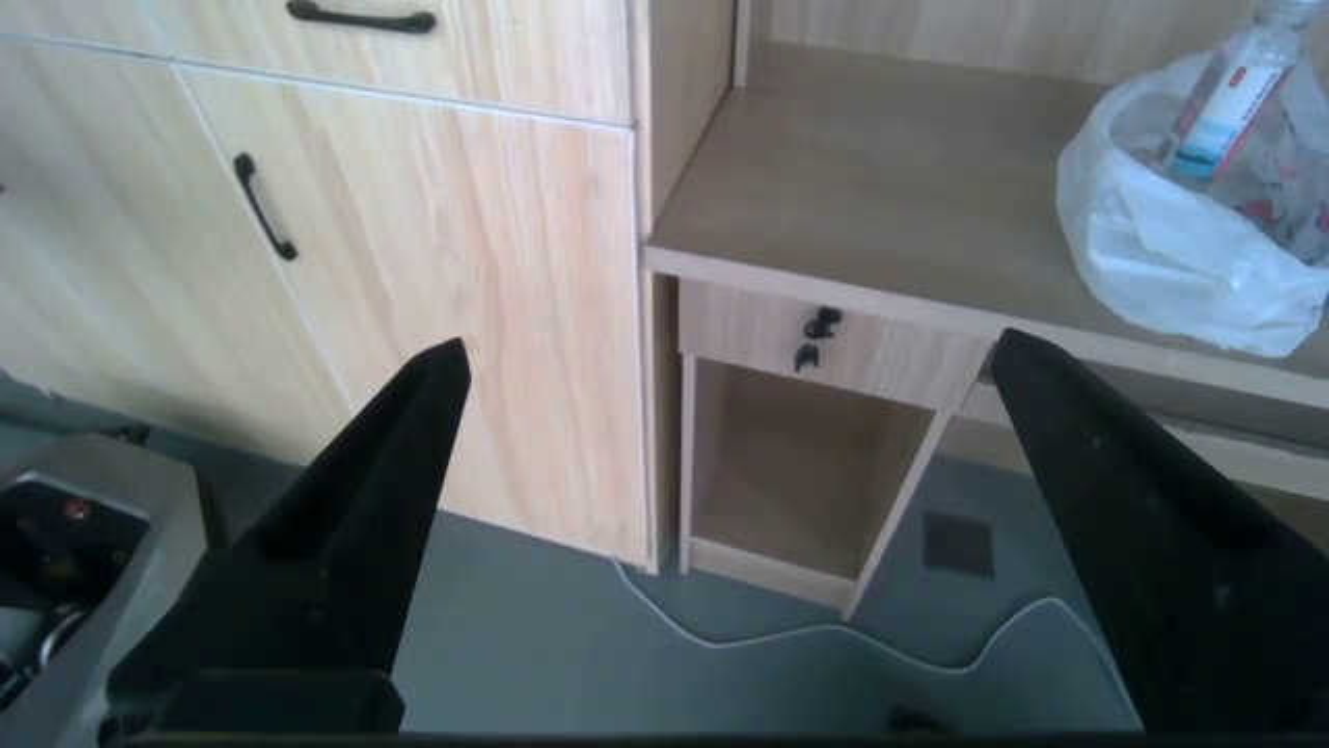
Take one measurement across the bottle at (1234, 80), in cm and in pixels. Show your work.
Actual span ≈ 5.0 cm
Edge pixels: (1209, 64), (1264, 101)
Span in the image = √((1264 - 1209)² + (101 - 64)²) = 66 px
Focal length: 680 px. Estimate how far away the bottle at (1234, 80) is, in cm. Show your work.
Depth = focal length · actual span / span in the image = 680 · 5.0 / 66 = 51.5 cm
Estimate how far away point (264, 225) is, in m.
0.66
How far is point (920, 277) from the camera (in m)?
0.56
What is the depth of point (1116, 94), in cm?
57.2
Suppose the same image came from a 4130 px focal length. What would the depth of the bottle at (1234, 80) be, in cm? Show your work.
Depth = focal length · actual span / span in the image = 4130 · 5.0 / 66 = 312.9 cm
